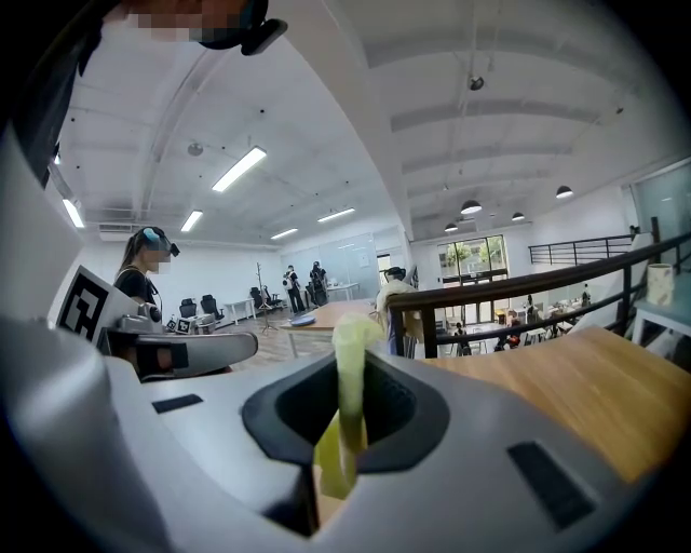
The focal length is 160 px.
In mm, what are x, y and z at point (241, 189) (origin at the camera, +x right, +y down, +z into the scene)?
(-2744, -2038, 3338)

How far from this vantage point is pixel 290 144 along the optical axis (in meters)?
2.489

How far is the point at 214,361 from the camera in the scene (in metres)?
0.104

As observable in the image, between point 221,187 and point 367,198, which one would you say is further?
point 367,198

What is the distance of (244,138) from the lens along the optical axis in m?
2.015

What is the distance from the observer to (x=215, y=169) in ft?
7.815

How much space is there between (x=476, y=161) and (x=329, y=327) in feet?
15.988

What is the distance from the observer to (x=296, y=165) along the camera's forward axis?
313.3cm

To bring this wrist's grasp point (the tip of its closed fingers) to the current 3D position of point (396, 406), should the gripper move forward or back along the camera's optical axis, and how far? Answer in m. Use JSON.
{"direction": "back", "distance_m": 0.045}

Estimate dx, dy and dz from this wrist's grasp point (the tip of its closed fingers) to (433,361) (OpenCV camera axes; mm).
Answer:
(331, 305, 458)

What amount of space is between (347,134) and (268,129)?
55.72 inches

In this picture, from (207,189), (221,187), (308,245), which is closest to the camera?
(221,187)

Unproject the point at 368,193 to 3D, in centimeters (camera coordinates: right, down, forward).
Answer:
(52.5, -246.4, 485.8)

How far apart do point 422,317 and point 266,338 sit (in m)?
3.759

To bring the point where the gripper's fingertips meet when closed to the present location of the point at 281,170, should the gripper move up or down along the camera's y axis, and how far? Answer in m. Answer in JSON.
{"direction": "up", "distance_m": 2.324}

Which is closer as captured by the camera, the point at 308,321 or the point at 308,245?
the point at 308,321

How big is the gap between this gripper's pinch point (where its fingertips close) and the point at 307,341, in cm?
321.8

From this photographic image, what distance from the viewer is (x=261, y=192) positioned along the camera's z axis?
147.70 inches

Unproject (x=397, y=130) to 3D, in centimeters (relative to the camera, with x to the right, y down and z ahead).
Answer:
(83.7, -259.6, 237.6)

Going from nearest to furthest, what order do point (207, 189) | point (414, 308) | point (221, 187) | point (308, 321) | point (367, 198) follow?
point (414, 308)
point (308, 321)
point (221, 187)
point (207, 189)
point (367, 198)

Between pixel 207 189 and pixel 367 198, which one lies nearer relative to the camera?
pixel 207 189

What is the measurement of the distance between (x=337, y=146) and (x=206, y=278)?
510.3 centimetres

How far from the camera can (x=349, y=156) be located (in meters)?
3.174

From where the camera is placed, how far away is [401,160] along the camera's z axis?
3244 mm

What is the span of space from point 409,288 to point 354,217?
5.158m

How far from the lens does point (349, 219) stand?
558.9cm

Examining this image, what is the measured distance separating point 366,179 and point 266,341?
4796 millimetres
